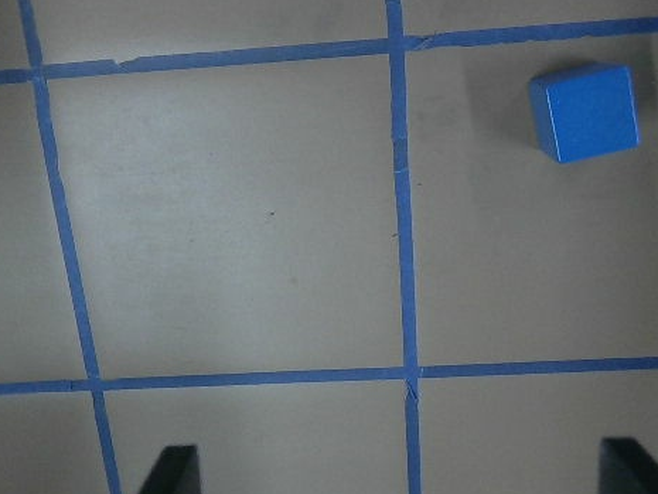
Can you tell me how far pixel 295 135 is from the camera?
451 millimetres

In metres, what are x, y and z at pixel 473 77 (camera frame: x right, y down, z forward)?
(0.096, -0.113, 0.430)

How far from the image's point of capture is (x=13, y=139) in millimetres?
468

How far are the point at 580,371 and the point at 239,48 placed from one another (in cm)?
33.9

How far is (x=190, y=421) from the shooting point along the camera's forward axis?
0.526m

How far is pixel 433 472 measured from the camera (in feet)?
1.723

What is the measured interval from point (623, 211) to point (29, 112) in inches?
16.51

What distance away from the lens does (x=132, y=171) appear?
46.8 centimetres

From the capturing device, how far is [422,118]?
0.441 m

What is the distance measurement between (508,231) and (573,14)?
0.489 feet

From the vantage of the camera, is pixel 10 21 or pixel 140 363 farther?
pixel 140 363

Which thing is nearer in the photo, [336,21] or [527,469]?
[336,21]

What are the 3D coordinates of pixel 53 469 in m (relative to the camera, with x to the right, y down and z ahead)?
(-0.225, 0.181, 0.548)

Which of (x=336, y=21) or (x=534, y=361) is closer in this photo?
(x=336, y=21)

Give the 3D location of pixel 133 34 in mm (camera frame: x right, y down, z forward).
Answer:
(-131, -143, 439)

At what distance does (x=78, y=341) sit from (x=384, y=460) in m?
0.255

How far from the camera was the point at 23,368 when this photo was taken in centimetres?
52.2

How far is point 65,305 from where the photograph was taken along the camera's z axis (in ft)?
1.650

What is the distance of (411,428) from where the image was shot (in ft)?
1.687

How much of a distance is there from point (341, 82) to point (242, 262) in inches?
5.83

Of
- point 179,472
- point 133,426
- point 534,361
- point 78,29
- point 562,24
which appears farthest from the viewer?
point 133,426

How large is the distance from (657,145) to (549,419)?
0.218 m

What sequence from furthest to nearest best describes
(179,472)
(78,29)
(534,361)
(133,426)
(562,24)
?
1. (133,426)
2. (534,361)
3. (78,29)
4. (562,24)
5. (179,472)
